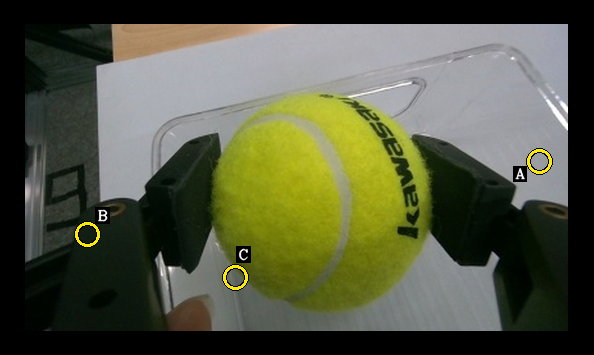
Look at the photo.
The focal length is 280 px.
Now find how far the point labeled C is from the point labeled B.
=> About 0.095 m
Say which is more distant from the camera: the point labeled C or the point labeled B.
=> The point labeled C
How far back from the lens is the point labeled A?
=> About 0.179 m
